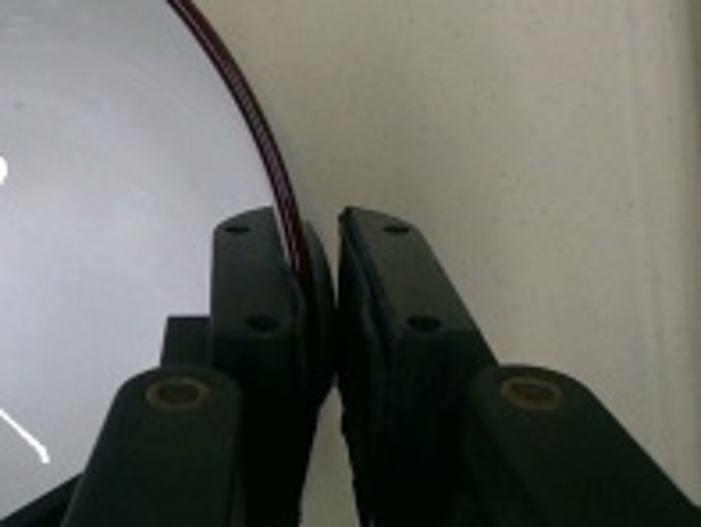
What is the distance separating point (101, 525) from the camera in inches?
2.25

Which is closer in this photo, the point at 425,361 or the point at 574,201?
the point at 425,361

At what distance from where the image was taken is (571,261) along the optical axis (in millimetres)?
156

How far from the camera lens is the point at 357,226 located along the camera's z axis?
0.358 feet

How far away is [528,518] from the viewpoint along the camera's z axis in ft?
0.208

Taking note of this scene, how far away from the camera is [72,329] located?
15.2 centimetres

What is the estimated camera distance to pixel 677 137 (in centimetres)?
15.3

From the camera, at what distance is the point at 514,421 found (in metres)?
0.073

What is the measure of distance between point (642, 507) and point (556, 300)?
0.096 meters

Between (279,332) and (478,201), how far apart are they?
3.22 inches

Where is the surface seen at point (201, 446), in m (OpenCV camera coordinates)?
(-0.013, 0.016, 0.067)

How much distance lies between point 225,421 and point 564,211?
102mm

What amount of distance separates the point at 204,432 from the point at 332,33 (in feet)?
0.342

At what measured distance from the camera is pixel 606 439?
0.071 m

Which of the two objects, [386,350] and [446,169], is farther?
[446,169]

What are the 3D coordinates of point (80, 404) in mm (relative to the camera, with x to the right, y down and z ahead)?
(-56, 29, 154)

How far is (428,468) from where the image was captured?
8.3cm

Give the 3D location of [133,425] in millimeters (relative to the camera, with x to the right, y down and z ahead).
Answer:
(-20, 15, 69)

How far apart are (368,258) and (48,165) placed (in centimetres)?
7.2

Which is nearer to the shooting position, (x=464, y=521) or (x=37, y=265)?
(x=464, y=521)

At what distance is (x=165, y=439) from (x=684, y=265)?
11.9cm
